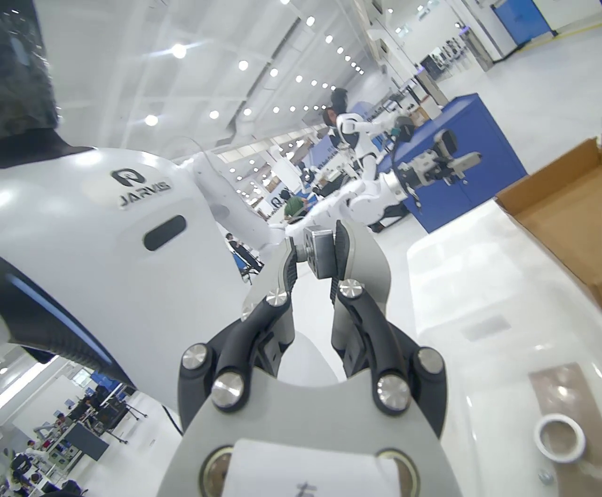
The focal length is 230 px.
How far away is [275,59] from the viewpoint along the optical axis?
200.05 inches

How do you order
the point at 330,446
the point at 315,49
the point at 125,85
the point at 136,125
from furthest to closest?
1. the point at 315,49
2. the point at 136,125
3. the point at 125,85
4. the point at 330,446

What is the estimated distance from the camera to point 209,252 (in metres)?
0.35

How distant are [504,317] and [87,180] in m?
0.54

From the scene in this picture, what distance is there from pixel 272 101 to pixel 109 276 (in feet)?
21.43

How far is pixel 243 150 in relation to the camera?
5.78 m

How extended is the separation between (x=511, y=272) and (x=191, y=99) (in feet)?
17.82

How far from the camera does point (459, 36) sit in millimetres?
4461

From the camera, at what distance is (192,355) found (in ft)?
0.23

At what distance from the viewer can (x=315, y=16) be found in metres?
4.75

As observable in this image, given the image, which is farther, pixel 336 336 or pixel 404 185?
pixel 404 185

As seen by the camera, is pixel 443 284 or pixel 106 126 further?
pixel 106 126

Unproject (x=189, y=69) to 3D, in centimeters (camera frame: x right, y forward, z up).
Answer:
(-207.8, 374.8, 292.6)

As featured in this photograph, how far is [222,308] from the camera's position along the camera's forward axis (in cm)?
33.7

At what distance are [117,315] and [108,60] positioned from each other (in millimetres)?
4283

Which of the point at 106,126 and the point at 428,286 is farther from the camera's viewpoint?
the point at 106,126

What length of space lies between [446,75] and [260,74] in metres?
4.26

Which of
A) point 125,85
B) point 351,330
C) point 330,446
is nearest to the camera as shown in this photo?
point 330,446

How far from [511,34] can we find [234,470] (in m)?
6.86

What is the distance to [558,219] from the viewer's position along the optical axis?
0.42 metres

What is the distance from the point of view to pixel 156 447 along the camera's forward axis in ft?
8.07

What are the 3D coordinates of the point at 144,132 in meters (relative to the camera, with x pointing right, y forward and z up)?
(-3.073, 4.013, 1.955)

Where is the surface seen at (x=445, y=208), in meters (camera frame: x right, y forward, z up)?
(0.865, 1.427, 0.183)
